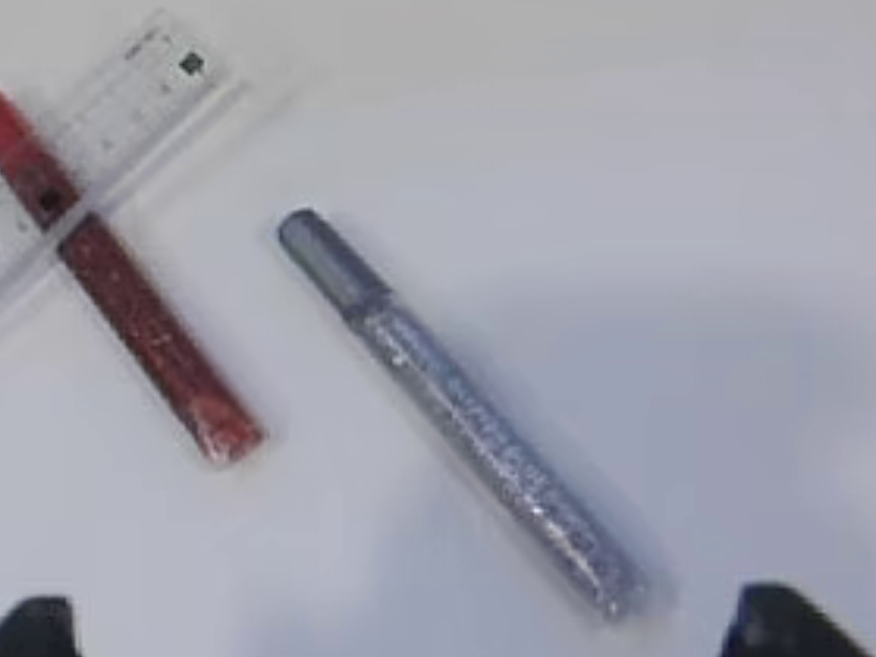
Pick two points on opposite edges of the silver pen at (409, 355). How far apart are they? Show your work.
True size ≈ 12.7 cm
Opposite edges: (287, 217), (636, 610)
Size in the image = √((636 - 287)² + (610 - 217)²) = 526 px
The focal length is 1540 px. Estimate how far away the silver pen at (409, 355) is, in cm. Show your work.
Distance = focal length · true size / size in the image = 1540 · 12.7 / 526 = 37.2 cm
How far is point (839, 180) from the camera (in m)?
0.375
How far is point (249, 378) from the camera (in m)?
0.378
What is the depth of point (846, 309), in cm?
36.2
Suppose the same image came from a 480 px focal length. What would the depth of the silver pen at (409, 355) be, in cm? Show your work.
Distance = focal length · true size / size in the image = 480 · 12.7 / 526 = 11.6 cm
